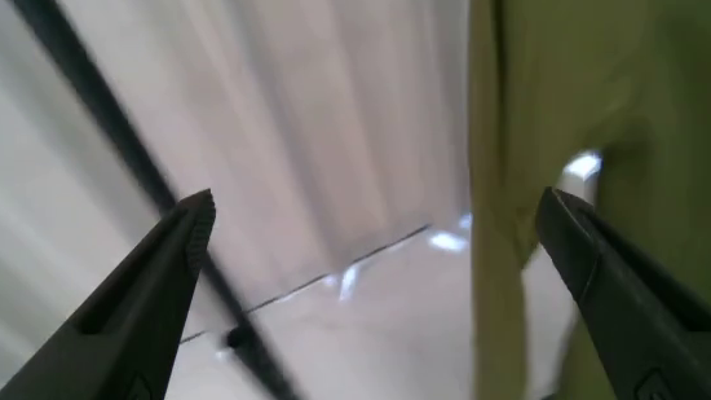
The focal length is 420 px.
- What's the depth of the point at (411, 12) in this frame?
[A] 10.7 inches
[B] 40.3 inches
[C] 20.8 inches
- B
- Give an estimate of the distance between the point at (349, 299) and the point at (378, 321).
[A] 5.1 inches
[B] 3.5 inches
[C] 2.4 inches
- A
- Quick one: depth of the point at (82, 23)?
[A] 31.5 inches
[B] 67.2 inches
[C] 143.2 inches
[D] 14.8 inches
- A
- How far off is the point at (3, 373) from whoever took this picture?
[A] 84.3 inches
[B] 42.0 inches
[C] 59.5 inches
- B
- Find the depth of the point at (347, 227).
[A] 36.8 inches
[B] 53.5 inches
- B
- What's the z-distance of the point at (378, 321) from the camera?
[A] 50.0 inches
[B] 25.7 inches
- A
